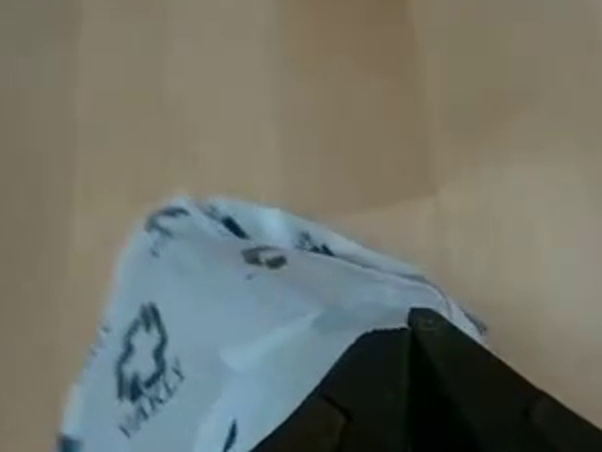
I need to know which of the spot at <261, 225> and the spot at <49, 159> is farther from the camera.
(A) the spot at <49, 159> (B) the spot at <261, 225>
A
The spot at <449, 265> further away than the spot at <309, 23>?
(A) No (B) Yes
A
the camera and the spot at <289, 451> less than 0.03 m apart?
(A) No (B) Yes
A
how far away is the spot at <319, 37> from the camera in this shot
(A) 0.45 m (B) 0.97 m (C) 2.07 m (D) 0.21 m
D
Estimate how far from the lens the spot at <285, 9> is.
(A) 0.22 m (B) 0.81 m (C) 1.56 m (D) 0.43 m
A
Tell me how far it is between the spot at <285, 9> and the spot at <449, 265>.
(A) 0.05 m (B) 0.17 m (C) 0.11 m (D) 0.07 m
C
